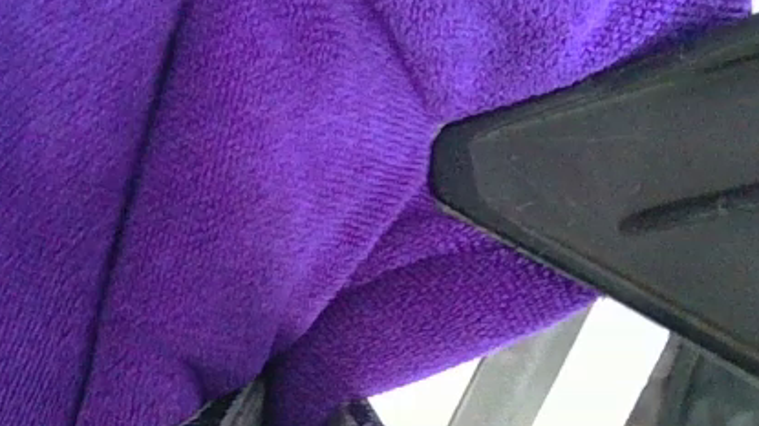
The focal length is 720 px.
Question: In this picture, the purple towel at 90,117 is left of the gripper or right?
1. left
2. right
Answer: 1. left

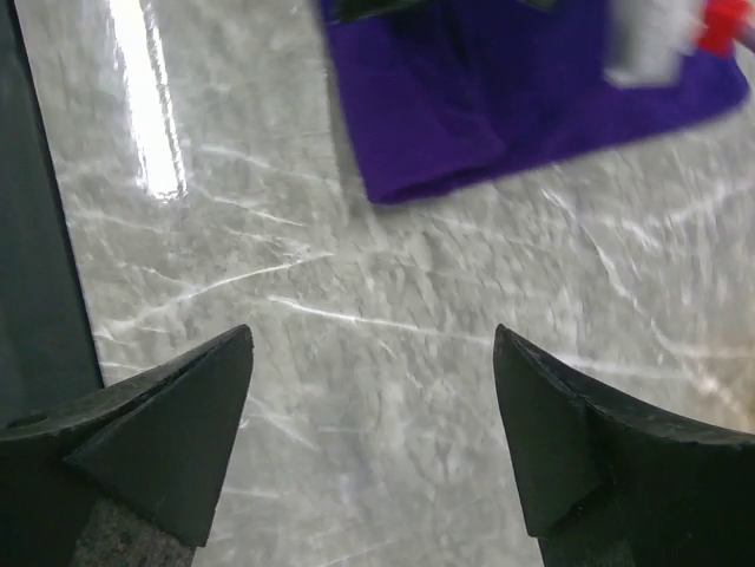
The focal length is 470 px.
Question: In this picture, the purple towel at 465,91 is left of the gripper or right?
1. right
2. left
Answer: 1. right

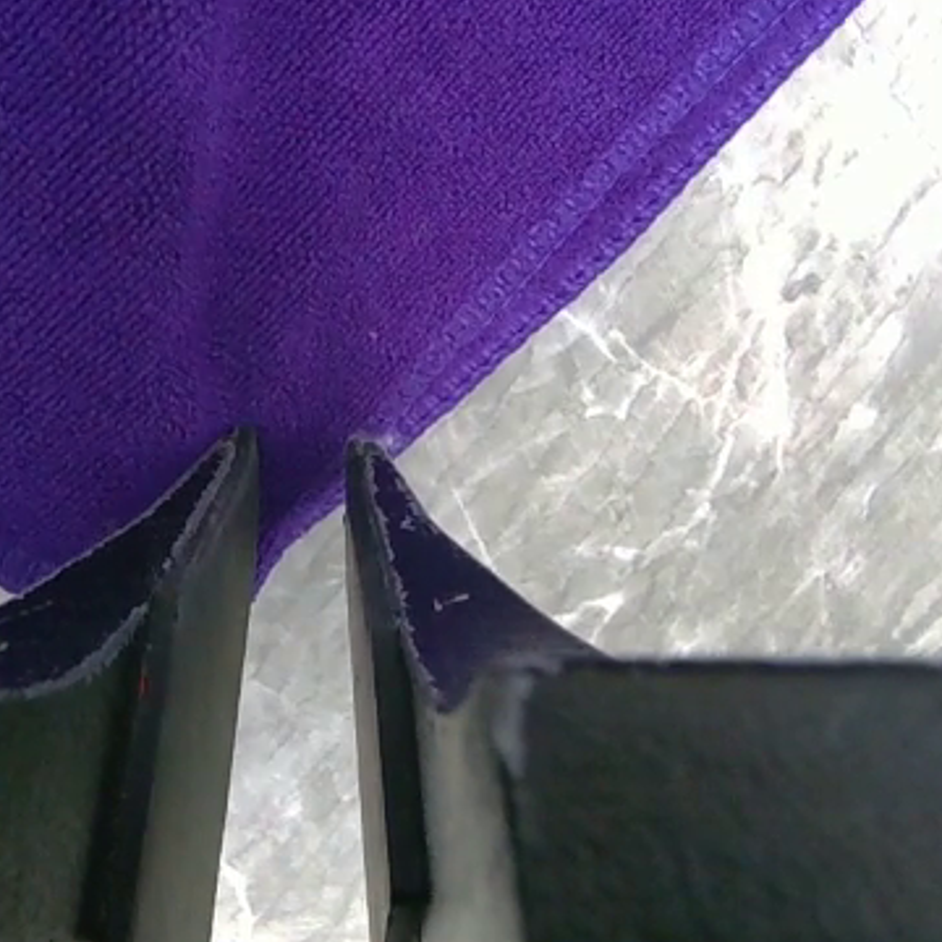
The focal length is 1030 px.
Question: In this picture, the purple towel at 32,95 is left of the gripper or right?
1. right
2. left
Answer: 2. left

